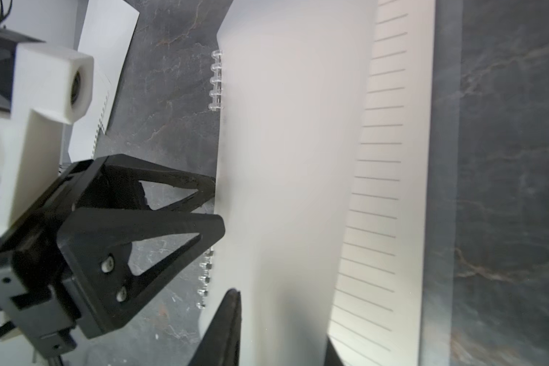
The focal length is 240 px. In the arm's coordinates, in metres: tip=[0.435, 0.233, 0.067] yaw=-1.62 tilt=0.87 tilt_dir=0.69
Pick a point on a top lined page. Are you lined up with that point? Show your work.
Top lined page: pixel (389, 169)
Where the gripper would land if lowered straight down: (327, 268)
Offset right in the image ≈ 0.035 m
Offset up in the image ≈ 0.050 m
Image right, in the arm's axes = (cos(yaw), sin(yaw)) = (cos(-1.62), sin(-1.62)) = (-0.049, -0.999)
Image up, in the arm's axes = (-sin(yaw), cos(yaw)) = (0.999, -0.049)
Move = offset right × image right + offset up × image up = 0.035 × (-0.049, -0.999) + 0.050 × (0.999, -0.049) = (0.048, -0.037) m
Goal = tip + move = (0.435, 0.233) + (0.048, -0.037) = (0.483, 0.196) m
Length of the move = √(0.048² + (-0.037)²) = 0.061 m
Lined up (within 0.02 m)? 0.061 ≥ 0.02, so no
